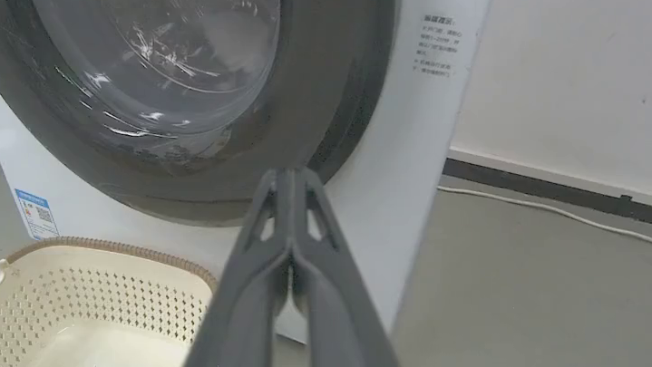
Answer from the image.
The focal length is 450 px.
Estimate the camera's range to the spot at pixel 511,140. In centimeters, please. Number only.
94.1
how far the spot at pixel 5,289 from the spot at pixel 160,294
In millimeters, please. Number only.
196
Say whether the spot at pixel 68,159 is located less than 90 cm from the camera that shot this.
Yes
